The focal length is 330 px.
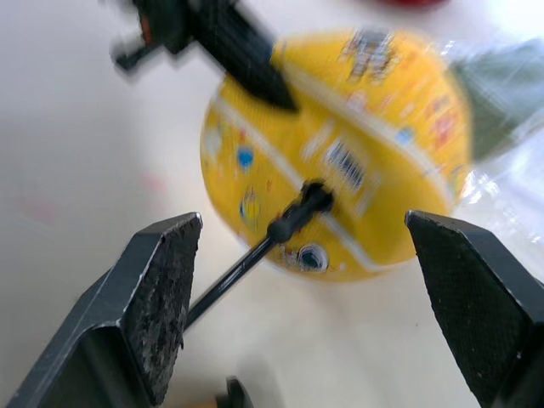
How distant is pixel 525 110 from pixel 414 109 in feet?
0.967

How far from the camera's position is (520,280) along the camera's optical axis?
0.063 metres

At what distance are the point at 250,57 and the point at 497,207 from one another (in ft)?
0.961

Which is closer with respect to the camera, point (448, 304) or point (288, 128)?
point (448, 304)

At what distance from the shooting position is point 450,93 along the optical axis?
0.160m

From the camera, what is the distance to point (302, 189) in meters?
0.179

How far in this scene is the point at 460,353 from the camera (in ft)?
0.249

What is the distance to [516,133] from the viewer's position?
1.113ft

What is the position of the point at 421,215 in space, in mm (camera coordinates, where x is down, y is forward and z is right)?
(5, 96, 44)

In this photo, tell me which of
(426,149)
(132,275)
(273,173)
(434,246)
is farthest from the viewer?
(273,173)

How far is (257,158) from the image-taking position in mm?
196

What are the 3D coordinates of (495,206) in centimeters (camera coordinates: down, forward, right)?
(0.8, 32.8, 22.5)

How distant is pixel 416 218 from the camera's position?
0.098 metres

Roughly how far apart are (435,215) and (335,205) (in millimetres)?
80

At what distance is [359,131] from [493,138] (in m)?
0.278

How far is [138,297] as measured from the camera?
62 millimetres

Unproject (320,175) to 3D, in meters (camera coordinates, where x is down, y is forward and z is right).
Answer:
(-0.013, 0.176, 0.027)

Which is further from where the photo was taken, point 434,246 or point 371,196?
point 371,196

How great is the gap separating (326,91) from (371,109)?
0.080ft

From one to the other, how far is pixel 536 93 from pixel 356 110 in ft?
1.154

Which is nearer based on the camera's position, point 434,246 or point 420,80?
point 434,246

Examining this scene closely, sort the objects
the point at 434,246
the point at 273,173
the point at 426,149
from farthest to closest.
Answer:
1. the point at 273,173
2. the point at 426,149
3. the point at 434,246

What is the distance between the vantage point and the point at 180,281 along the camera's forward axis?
0.277ft
